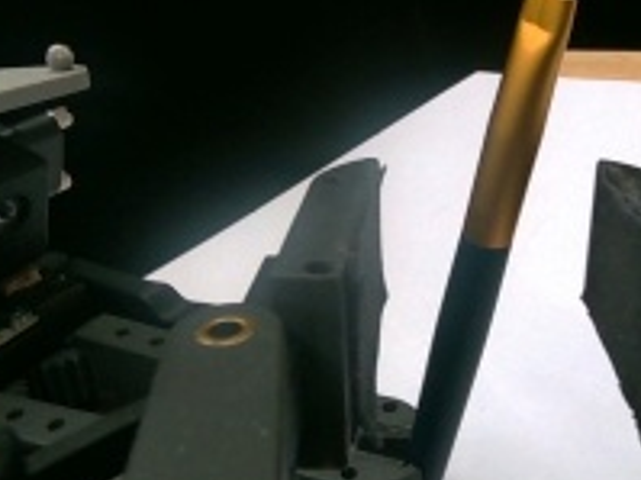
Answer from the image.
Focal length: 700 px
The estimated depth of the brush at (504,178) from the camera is 3.5 in.
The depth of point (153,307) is 7.0 in.
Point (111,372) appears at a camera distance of 6.8 in.
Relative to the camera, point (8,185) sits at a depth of 6.3 in.
